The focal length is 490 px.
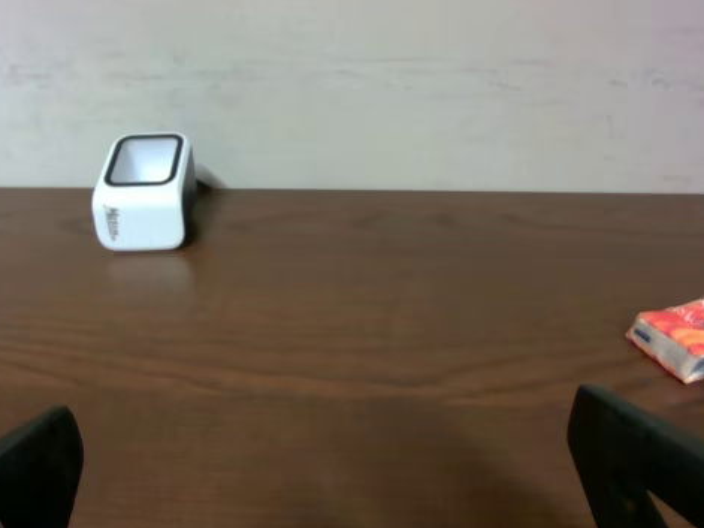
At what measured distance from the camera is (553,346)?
37.2cm

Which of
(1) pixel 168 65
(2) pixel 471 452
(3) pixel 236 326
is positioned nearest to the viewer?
(2) pixel 471 452

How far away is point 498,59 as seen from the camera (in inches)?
20.84

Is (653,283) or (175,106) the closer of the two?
(653,283)

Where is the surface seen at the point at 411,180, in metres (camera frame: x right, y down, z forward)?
(0.072, -0.103, 0.603)

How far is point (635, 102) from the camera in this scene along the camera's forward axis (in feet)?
1.811

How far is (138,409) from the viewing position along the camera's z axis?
0.306 metres

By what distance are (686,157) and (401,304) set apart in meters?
0.415

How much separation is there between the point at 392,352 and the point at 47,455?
296 mm

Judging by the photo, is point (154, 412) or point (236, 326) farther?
point (236, 326)

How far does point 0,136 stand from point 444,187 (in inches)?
22.20

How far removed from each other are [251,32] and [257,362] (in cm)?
36.5

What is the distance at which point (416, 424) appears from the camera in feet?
1.001

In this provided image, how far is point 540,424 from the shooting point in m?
0.309

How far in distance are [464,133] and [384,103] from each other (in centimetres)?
9.9

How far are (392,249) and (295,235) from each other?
0.103 metres

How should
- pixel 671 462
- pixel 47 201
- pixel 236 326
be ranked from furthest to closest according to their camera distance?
pixel 47 201
pixel 236 326
pixel 671 462

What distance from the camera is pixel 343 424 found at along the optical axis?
0.993ft

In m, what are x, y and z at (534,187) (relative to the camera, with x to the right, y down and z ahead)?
(0.220, -0.093, 0.607)

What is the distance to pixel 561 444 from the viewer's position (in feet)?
0.973

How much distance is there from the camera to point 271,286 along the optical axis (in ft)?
1.412

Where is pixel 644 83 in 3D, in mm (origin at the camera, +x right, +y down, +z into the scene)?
(313, -194, 542)

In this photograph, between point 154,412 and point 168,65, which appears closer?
point 154,412
